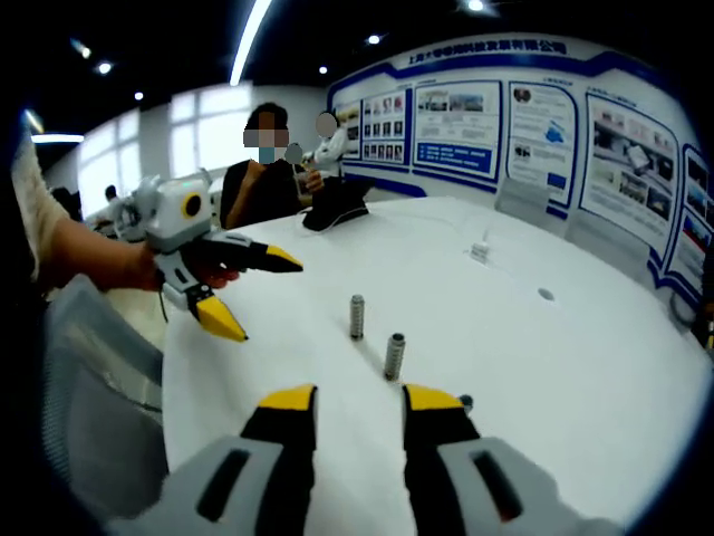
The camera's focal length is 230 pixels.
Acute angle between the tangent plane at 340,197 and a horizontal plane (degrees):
61°
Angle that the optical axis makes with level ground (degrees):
28°
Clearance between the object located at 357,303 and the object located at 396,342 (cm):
5.8 centimetres
